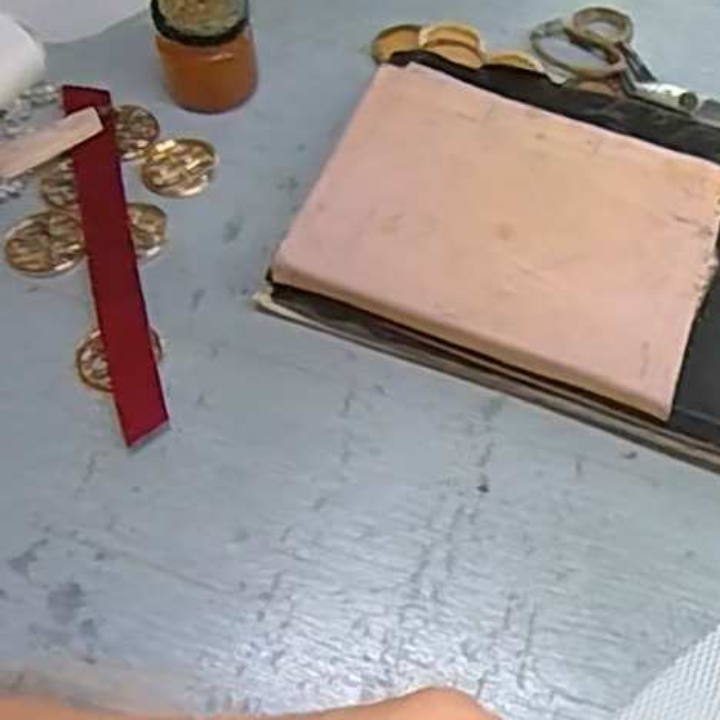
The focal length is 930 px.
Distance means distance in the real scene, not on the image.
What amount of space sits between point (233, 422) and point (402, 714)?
27.6cm

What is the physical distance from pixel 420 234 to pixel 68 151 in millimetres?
237

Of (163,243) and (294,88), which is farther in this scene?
(294,88)

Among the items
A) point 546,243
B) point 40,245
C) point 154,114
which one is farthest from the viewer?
point 154,114

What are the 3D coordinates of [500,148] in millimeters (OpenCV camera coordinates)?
(83, -124, 536)

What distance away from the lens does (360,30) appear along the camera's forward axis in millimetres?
671

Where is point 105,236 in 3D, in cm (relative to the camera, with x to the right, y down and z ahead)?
(-15.0, -7.4, 56.4)

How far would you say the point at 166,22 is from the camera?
0.570 metres

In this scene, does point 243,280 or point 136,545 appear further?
point 243,280

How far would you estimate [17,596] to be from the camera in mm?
460

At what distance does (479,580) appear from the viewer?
45.3cm

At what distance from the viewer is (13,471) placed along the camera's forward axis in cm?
48.7

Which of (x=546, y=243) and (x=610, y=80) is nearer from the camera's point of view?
(x=546, y=243)

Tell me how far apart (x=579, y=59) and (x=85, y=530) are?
1.441 feet

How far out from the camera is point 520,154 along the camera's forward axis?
534 millimetres

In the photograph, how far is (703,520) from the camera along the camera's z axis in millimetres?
462

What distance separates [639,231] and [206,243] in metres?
0.252

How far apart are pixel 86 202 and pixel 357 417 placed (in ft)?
0.720

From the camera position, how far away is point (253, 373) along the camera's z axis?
519 millimetres

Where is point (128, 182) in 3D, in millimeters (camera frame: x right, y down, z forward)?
(-143, -111, 587)

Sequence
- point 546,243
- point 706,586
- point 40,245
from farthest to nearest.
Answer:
point 40,245 > point 546,243 > point 706,586

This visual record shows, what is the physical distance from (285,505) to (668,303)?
0.224 metres

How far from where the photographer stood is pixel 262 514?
1.549 ft
